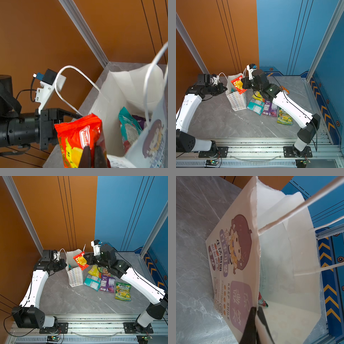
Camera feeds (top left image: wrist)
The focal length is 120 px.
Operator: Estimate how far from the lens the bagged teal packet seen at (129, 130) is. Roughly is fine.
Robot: 0.33 m
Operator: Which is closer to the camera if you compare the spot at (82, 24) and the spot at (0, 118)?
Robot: the spot at (0, 118)
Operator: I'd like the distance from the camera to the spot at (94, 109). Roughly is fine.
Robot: 0.29 m
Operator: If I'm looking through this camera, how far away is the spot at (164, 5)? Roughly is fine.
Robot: 0.37 m
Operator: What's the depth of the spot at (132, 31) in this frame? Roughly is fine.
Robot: 0.52 m
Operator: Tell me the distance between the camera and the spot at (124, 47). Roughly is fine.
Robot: 0.63 m
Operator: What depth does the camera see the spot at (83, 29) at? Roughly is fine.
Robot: 0.68 m
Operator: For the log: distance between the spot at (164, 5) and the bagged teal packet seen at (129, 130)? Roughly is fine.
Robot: 0.39 m
